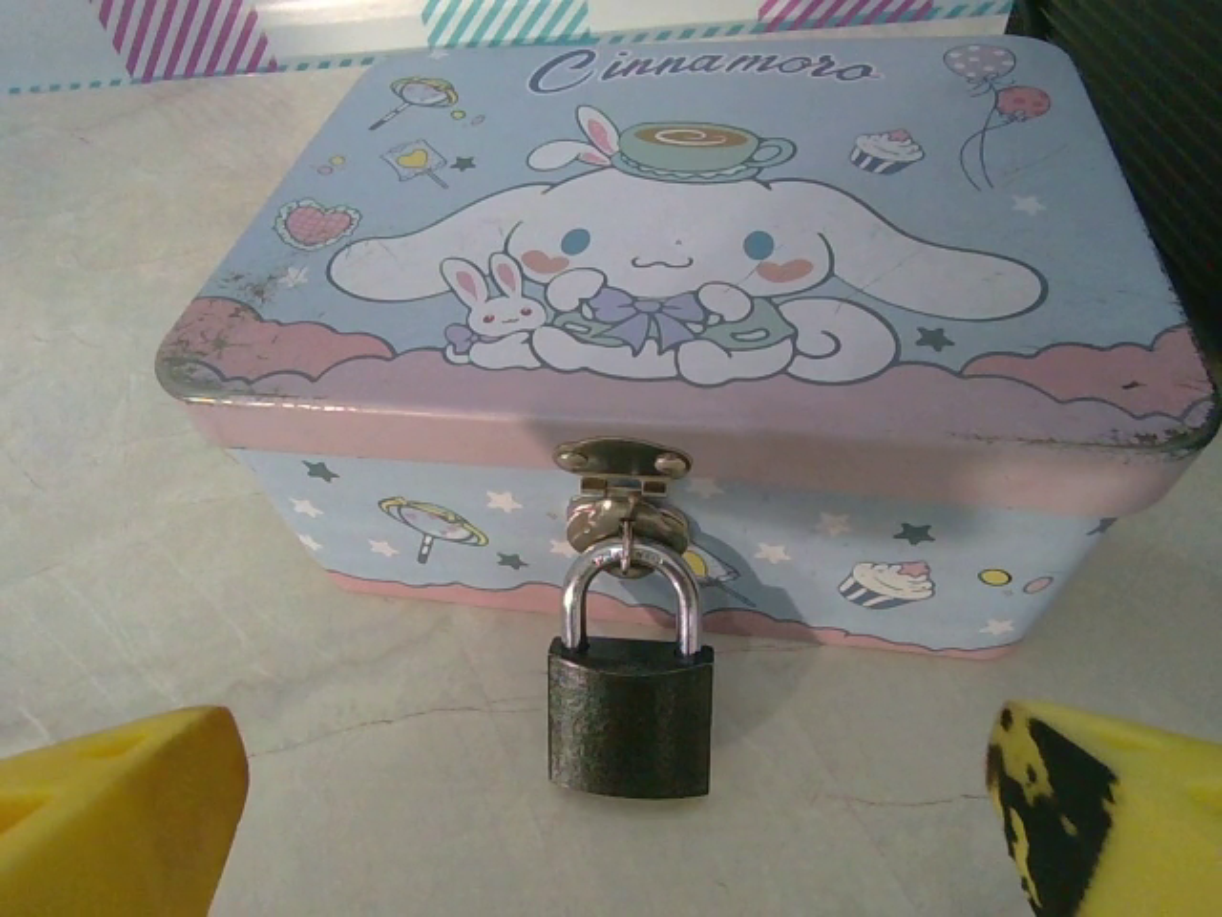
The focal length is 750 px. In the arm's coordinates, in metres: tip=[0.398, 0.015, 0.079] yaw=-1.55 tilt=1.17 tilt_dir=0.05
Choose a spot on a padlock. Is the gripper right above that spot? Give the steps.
Padlock: at (631, 717)
Where the gripper would land: (640, 868)
Error right in the picture ≈ 0.000 m
Error up in the picture ≈ 0.022 m
Picture right, in the arm's axes = (cos(yaw), sin(yaw)) = (cos(-1.55), sin(-1.55)) = (0.021, -1.000)
Picture up, in the arm's axes = (-sin(yaw), cos(yaw)) = (1.000, 0.021)
Move = error right * picture right + error up * picture up = 0.000 * (0.021, -1.000) + 0.022 * (1.000, 0.021) = (0.022, 0.000) m
New position = tip + move = (0.398, 0.015) + (0.022, 0.000) = (0.420, 0.015) m
Length of the move = sqrt(0.022^2 + 0.000^2) = 0.022 m
Lined up (within 0.02 m)? 0.022 >= 0.02, so no
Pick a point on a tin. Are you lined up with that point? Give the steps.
Tin: at (384, 488)
Where the gripper would land: (640, 868)
Error right in the picture ≈ -0.045 m
Error up in the picture ≈ 0.057 m
Picture right, in the arm's axes = (cos(yaw), sin(yaw)) = (cos(-1.55), sin(-1.55)) = (0.021, -1.000)
Picture up, in the arm's axes = (-sin(yaw), cos(yaw)) = (1.000, 0.021)
Move = error right * picture right + error up * picture up = -0.045 * (0.021, -1.000) + 0.057 * (1.000, 0.021) = (0.056, 0.046) m
New position = tip + move = (0.398, 0.015) + (0.056, 0.046) = (0.454, 0.061) m
Length of the move = sqrt(0.056^2 + 0.046^2) = 0.072 m
Lined up (within 0.02 m)? 0.072 >= 0.02, so no
